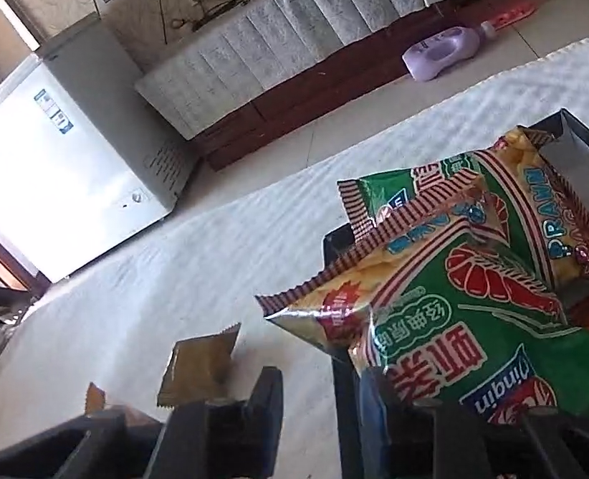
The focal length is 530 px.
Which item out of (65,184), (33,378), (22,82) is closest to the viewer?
(33,378)

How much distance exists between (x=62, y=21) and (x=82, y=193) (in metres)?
0.933

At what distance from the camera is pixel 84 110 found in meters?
1.868

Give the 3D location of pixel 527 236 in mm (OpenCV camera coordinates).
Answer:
(102, -2, 218)

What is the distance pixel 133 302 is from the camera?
1.790 ft

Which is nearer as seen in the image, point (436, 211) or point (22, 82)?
point (436, 211)

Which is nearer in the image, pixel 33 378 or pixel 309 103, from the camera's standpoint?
pixel 33 378

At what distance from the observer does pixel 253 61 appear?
1.878 metres

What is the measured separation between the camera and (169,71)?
1935 mm

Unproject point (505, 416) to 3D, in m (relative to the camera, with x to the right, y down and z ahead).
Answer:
(0.065, 0.055, 0.150)

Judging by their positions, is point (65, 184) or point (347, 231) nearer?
point (347, 231)

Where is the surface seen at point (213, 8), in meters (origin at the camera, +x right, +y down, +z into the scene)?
(-0.361, -1.013, 2.176)

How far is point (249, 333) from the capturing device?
1.257ft

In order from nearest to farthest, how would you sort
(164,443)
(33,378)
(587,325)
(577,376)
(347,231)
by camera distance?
(164,443) → (577,376) → (587,325) → (347,231) → (33,378)

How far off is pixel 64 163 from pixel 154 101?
1.450 feet

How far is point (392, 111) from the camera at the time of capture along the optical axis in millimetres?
1673

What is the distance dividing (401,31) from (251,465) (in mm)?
1843

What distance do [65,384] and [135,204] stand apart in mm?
1670

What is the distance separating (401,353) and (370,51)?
5.875 ft

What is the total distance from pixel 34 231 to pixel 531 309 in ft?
8.112

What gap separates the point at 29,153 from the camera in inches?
78.32

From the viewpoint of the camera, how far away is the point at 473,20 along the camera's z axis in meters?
1.695

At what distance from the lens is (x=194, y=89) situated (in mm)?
1981
